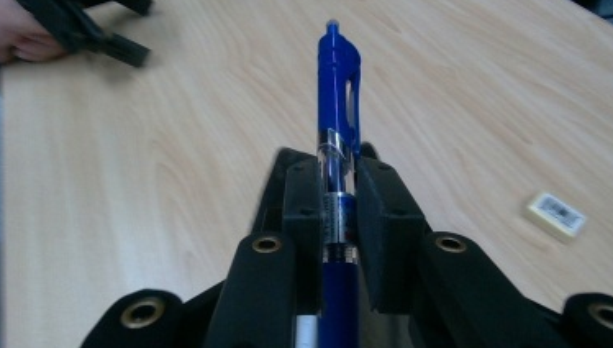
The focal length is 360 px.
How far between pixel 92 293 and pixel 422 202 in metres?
0.244

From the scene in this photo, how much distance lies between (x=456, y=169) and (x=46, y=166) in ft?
1.134

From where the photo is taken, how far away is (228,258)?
25.2 centimetres

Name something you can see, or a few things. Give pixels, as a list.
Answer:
- blue pen (338, 125)

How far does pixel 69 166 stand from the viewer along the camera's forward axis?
0.996 feet

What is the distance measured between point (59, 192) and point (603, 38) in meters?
0.535

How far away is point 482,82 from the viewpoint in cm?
33.7

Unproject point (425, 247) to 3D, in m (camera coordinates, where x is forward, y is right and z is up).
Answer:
(0.071, 0.024, -0.015)

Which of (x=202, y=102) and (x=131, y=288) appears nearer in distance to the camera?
(x=131, y=288)

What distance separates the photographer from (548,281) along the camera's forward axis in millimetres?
234

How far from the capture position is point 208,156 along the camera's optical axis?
0.303 metres

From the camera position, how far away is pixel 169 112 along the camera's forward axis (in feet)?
1.092

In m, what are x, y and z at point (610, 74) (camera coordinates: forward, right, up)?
(0.336, 0.287, 0.094)

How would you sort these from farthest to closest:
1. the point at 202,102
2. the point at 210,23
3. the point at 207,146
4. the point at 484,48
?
1. the point at 210,23
2. the point at 484,48
3. the point at 202,102
4. the point at 207,146

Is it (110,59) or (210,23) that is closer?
(110,59)

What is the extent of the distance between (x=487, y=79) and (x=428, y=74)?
0.055 metres

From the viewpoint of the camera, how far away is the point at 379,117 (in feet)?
1.045

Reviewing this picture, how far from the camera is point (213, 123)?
32.3 centimetres
